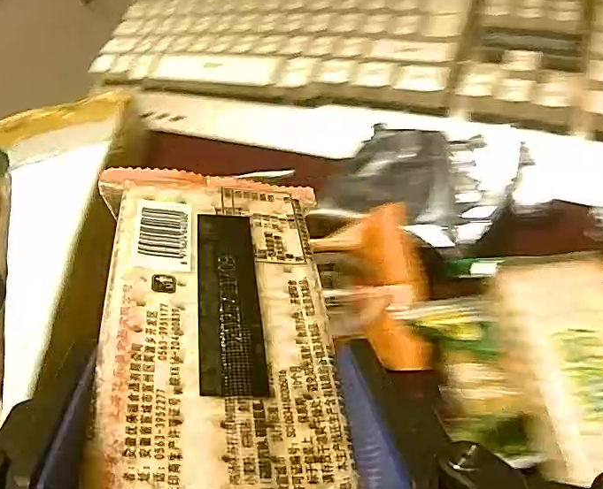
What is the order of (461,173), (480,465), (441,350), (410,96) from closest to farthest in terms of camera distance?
(480,465), (441,350), (461,173), (410,96)

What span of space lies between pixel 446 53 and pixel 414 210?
97 millimetres

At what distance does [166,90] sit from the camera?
36.7 centimetres

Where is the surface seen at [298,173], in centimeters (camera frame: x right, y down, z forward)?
(-0.1, -3.8, 29.0)

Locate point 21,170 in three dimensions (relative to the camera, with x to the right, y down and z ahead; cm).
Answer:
(-21.3, -5.6, 37.5)

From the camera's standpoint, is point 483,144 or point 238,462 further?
point 483,144

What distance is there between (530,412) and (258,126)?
0.23 m

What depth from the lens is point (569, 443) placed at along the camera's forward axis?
130 millimetres

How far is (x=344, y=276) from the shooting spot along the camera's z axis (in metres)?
0.22

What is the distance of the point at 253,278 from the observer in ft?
0.44

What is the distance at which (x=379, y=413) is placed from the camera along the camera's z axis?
9.5cm

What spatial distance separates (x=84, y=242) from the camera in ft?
0.87

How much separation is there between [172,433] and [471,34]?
24.9cm

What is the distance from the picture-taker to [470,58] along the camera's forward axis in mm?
259

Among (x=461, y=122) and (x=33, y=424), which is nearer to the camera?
(x=33, y=424)

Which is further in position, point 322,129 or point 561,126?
point 322,129

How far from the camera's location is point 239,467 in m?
0.10

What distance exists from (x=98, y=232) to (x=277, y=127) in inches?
4.65

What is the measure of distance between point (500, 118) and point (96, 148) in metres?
0.26

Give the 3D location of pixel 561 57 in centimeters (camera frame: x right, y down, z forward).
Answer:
(13.1, -8.8, 23.6)

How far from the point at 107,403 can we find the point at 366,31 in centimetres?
25.5

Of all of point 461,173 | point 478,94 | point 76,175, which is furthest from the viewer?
point 76,175

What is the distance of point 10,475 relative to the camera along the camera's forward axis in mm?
70
